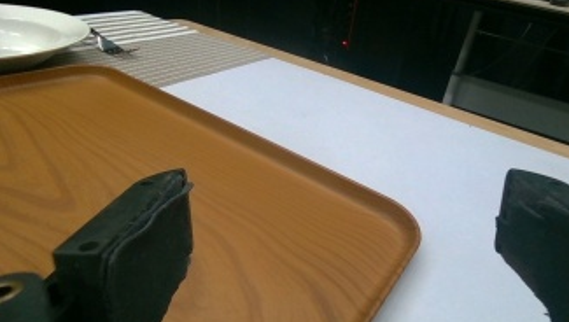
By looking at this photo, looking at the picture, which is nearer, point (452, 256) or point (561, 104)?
point (452, 256)

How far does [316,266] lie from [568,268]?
0.155 meters

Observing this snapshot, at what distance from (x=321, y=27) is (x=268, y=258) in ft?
6.031

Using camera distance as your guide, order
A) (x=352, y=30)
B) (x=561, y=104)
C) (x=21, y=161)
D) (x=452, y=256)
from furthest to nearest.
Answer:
(x=352, y=30)
(x=561, y=104)
(x=21, y=161)
(x=452, y=256)

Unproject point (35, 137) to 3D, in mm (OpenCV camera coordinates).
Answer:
(-187, -18, 300)

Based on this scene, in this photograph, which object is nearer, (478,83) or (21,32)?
(21,32)

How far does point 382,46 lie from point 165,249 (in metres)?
1.876

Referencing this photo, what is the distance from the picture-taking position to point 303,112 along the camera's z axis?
0.403 meters

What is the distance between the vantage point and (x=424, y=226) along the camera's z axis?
261 millimetres

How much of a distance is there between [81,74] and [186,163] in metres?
0.201

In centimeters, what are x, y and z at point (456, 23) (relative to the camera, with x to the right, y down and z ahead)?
(73.2, -58.6, 156.9)

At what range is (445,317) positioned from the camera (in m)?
0.198

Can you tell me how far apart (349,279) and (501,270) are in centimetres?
10.5

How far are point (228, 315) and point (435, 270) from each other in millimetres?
128

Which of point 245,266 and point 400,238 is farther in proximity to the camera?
point 400,238

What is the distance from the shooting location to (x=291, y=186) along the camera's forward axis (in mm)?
279

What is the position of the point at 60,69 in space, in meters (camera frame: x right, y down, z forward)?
(-0.222, -0.091, 0.394)

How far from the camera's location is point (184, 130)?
0.335 m

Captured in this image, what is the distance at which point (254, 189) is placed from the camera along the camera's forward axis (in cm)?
27.1

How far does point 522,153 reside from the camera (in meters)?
0.380

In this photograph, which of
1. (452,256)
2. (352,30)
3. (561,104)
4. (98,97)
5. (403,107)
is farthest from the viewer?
(352,30)

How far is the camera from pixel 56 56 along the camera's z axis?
0.451 m

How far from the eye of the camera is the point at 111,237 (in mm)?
66
